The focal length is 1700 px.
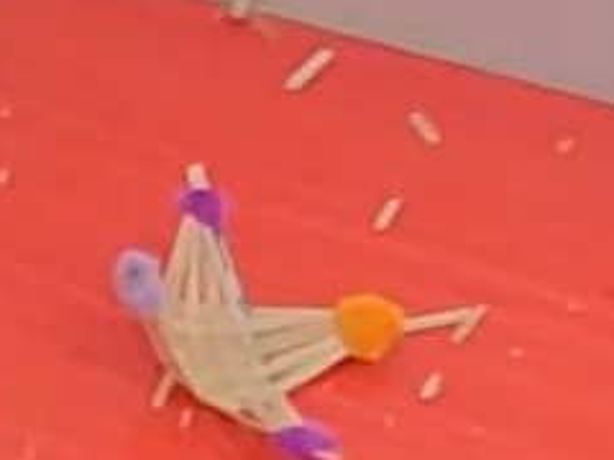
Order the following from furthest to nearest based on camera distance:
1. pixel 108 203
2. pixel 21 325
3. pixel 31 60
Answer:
pixel 31 60, pixel 108 203, pixel 21 325

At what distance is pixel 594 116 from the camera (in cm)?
68.3

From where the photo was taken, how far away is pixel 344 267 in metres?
0.585

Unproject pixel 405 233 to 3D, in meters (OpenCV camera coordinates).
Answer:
(0.034, 0.002, 0.607)

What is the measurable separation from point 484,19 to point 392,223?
0.135 m

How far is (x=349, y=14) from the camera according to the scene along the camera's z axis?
2.322 ft

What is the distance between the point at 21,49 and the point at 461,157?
0.174 meters

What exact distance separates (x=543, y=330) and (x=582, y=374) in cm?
2.1

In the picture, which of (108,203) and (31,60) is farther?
(31,60)

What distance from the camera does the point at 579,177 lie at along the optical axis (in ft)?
2.144

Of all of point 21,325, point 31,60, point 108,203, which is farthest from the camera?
point 31,60

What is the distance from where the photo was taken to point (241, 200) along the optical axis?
0.607m

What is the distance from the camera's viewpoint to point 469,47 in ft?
2.325

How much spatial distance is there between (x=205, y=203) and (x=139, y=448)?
0.086 metres

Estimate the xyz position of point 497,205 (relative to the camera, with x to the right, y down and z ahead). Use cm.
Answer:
(6.8, -0.8, 63.2)

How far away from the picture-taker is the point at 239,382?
533 millimetres

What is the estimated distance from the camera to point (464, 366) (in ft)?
1.818

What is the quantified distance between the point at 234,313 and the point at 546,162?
0.549 feet

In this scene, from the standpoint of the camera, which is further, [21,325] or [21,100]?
[21,100]

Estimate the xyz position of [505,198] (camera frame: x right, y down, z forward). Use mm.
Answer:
(71, -11, 637)

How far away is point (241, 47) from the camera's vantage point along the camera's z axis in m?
0.684

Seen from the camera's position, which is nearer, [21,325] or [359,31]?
[21,325]
